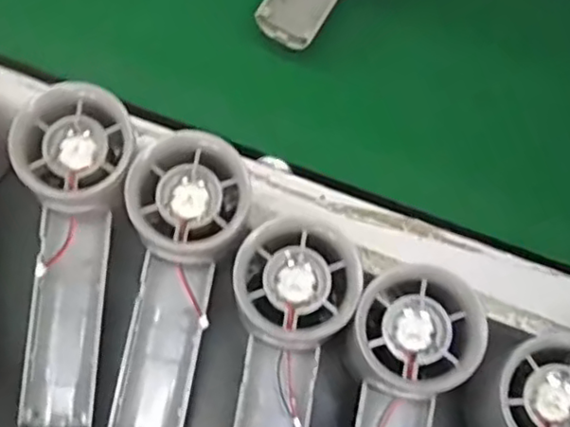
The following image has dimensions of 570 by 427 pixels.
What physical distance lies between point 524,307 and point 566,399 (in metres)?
0.071

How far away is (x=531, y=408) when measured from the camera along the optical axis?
29.1cm

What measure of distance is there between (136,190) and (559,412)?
0.708 feet

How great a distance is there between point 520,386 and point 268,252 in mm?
127

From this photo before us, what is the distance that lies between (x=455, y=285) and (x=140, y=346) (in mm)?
150

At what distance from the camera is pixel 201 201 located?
0.314 meters

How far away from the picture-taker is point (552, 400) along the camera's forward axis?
293 mm

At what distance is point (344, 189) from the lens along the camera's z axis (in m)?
0.376

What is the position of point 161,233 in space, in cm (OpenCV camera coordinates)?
(-5.8, 1.0, 30.2)

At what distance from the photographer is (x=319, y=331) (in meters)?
0.294

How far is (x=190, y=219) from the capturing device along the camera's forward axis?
0.310 meters

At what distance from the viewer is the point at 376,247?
1.189 feet

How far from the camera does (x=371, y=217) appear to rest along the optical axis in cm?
36.6

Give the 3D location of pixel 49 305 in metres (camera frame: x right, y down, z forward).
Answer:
(-0.116, 0.046, 0.310)

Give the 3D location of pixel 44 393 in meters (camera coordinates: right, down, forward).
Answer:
(-0.116, 0.086, 0.296)

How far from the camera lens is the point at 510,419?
11.12 inches

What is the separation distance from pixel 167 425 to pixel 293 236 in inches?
4.27
